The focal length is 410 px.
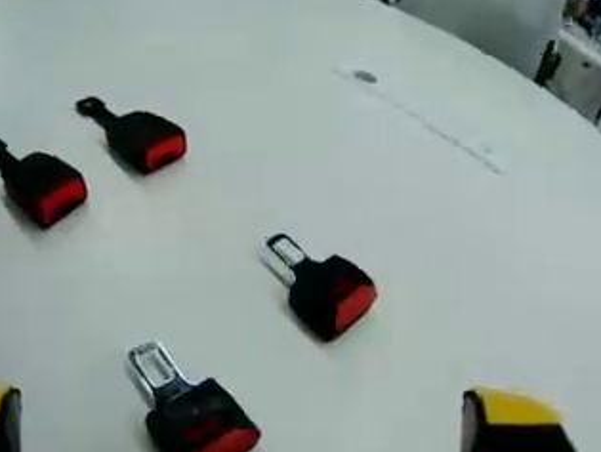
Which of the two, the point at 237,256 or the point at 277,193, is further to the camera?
the point at 277,193

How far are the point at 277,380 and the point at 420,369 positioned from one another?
0.350 feet

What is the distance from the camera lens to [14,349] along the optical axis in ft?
0.658

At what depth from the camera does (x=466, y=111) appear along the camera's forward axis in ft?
2.007

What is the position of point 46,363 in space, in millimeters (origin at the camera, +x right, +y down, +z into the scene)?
(-153, 88, 203)

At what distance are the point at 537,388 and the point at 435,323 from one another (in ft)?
0.383

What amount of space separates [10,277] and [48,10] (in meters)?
0.662

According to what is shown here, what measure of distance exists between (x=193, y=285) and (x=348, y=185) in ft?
0.615

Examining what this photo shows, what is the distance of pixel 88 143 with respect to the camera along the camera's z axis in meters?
0.349

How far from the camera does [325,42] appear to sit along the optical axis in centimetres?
67.6

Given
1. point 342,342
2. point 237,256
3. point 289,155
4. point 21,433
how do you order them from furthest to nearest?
point 289,155 > point 237,256 > point 342,342 > point 21,433

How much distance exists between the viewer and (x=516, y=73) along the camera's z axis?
3.028ft

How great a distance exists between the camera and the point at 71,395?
0.642 ft

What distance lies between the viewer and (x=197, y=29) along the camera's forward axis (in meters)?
0.610

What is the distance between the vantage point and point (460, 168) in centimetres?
47.6

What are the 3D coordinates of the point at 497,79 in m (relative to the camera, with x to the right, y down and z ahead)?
(0.472, -0.328, 0.819)

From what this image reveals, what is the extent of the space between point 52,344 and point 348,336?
0.199 m

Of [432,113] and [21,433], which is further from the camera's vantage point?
[432,113]

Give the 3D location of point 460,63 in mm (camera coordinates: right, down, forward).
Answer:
(374, -352, 806)

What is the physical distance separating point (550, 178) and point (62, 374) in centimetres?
66.1

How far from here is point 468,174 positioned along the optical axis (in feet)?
1.546

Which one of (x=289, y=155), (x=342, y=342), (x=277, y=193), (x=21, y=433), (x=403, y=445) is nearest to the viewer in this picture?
(x=21, y=433)

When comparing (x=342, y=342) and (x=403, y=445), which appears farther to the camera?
(x=342, y=342)
